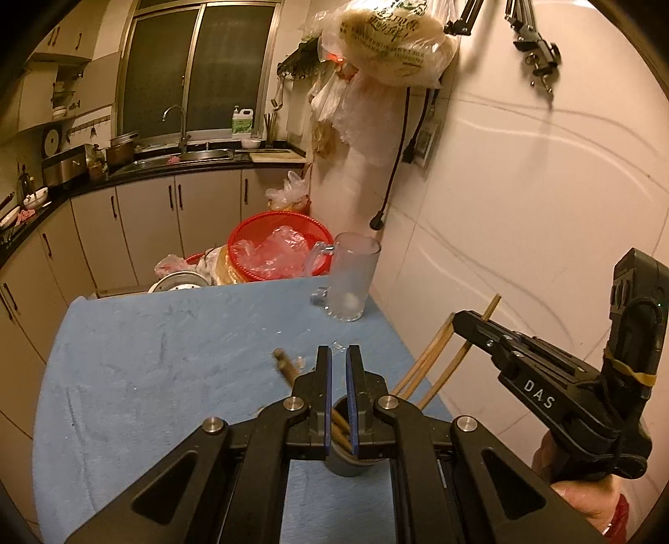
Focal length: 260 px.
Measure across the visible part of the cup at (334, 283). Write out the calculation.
Actual size ≈ 15.7 cm
Endpoints: (327, 312), (349, 232)
Size in pixels = sqrt((349 - 327)^2 + (312 - 232)^2) = 83 px
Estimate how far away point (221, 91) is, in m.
1.28
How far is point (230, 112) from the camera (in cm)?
140.4
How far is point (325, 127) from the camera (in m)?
0.83
